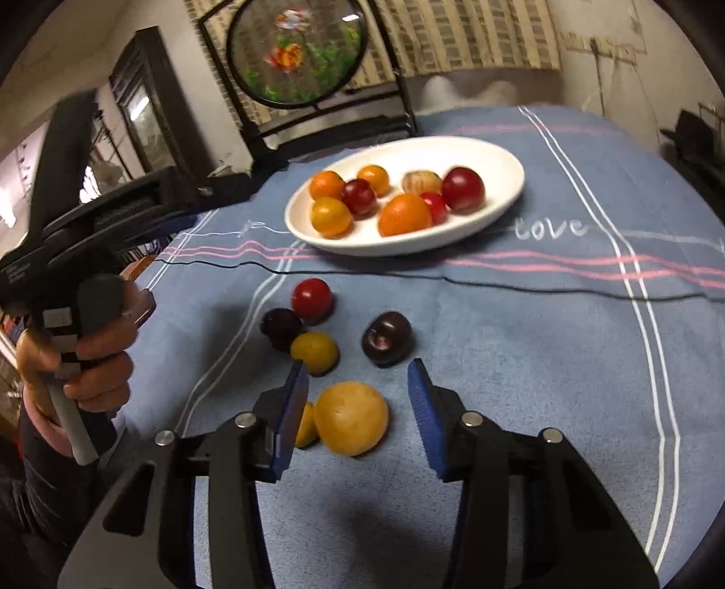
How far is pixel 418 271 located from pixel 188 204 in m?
0.160

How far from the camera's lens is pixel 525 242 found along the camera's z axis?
0.189m

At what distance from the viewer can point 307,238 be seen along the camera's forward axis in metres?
0.226

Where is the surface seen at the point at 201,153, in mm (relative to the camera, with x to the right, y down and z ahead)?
(-948, -835, 1294)

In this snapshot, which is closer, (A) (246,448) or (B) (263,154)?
(A) (246,448)

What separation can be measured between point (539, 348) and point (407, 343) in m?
0.077

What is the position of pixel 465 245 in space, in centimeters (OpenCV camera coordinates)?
(8.2, -3.9, 21.0)

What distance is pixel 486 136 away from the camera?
1.160 feet

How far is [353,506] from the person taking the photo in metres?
0.108

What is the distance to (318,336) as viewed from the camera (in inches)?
6.72

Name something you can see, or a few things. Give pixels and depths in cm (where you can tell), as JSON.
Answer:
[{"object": "dark plum", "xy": [387, 339], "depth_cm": 15.1}, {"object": "red tomato", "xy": [312, 300], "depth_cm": 19.6}, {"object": "smaller yellow fruit", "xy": [306, 425]}, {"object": "white plate", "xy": [499, 167], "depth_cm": 25.0}, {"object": "blackish plum", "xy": [281, 327], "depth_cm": 18.2}, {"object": "blue tablecloth", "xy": [522, 363], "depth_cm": 13.0}]

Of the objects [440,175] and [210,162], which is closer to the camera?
[440,175]

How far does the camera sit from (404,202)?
19.9cm

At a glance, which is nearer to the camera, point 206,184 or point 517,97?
point 206,184

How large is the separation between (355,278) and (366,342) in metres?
0.079

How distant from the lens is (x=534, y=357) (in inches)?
5.08

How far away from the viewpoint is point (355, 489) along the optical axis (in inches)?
4.48

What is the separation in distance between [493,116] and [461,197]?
0.372m
